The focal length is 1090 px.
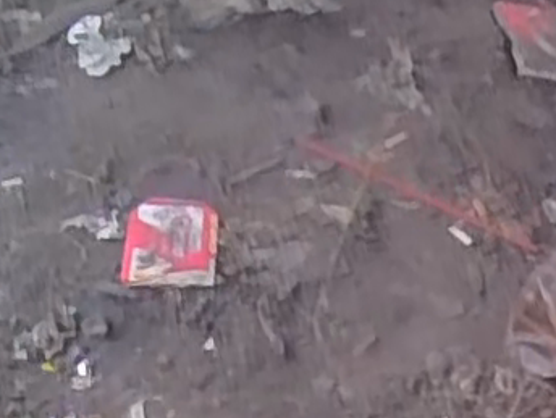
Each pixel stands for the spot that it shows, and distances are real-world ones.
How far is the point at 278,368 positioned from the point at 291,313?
0.056 m

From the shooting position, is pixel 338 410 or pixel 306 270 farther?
pixel 306 270

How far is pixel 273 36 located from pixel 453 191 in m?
0.277

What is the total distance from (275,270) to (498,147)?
252 millimetres

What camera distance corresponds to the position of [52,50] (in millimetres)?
1177

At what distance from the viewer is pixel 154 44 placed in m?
1.119

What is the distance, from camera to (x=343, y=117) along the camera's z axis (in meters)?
1.044

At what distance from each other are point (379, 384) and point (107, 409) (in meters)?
0.203

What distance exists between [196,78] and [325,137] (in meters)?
0.167

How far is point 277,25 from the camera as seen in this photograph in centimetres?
115.1

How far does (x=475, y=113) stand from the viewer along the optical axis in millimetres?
1037

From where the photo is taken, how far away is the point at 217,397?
79.7cm

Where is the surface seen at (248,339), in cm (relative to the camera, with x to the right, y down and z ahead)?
(-2.3, 10.1, 84.1)

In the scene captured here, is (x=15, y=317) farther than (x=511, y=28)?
No

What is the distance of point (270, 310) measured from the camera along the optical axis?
865 millimetres

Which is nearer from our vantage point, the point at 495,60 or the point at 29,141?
the point at 29,141

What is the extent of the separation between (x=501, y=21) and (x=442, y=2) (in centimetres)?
7.9

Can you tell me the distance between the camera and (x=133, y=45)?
112.6 centimetres

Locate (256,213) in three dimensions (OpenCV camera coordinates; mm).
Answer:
(-19, 4, 938)

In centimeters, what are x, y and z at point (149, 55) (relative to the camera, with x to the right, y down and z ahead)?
(-13.1, -15.7, 110.7)

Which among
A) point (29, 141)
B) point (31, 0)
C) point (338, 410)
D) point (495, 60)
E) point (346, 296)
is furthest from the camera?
point (31, 0)

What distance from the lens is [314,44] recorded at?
1131 mm

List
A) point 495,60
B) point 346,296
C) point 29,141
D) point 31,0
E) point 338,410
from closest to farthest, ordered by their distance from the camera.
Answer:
point 338,410
point 346,296
point 29,141
point 495,60
point 31,0
